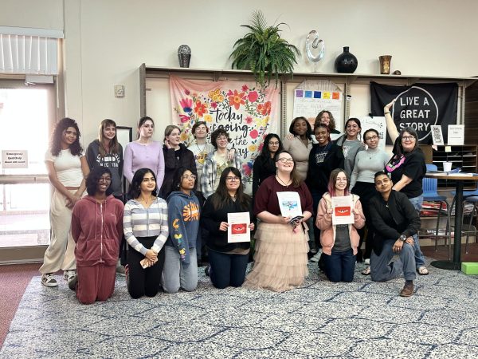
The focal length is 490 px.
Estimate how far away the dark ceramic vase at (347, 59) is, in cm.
592.2
